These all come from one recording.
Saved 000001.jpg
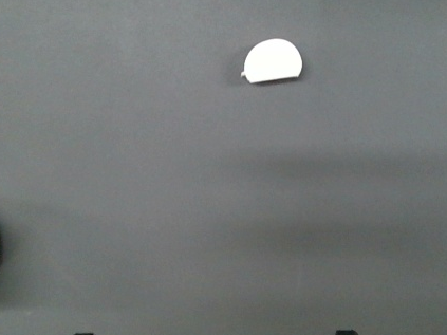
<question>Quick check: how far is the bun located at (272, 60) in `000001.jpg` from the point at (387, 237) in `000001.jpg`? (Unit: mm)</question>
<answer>273</answer>
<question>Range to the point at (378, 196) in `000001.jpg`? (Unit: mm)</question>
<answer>516</answer>
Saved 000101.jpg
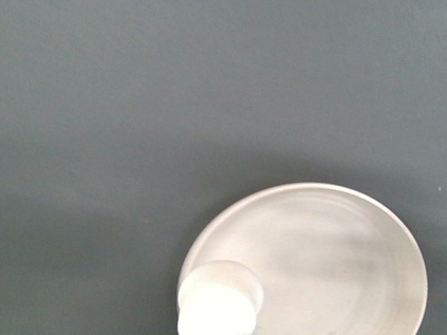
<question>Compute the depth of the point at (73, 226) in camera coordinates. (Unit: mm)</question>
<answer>335</answer>
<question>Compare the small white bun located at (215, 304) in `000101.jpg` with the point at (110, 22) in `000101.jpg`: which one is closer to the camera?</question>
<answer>small white bun located at (215, 304) in `000101.jpg`</answer>
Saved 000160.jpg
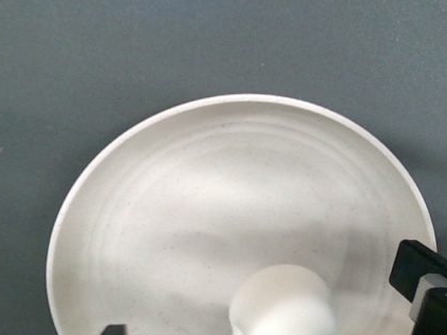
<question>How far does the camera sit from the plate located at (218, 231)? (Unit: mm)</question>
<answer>221</answer>
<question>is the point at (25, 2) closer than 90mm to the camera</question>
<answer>no</answer>
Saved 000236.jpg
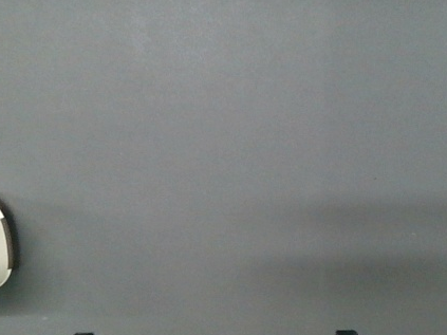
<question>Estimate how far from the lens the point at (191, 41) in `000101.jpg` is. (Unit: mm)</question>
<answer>301</answer>
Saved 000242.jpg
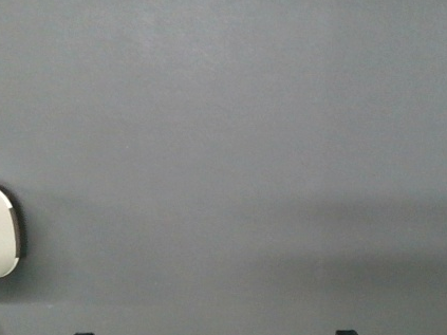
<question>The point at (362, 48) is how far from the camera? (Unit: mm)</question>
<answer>472</answer>
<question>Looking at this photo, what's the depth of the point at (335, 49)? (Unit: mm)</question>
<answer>477</answer>
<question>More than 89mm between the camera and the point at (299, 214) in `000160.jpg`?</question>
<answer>yes</answer>
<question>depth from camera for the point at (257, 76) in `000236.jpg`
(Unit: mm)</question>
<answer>479</answer>
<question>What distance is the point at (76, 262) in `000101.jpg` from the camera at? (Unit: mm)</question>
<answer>341</answer>
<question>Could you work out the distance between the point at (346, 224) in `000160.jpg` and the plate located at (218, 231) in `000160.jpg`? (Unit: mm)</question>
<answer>69</answer>
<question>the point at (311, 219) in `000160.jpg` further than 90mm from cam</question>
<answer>yes</answer>
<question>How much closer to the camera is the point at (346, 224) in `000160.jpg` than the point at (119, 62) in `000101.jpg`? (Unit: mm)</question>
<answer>89</answer>
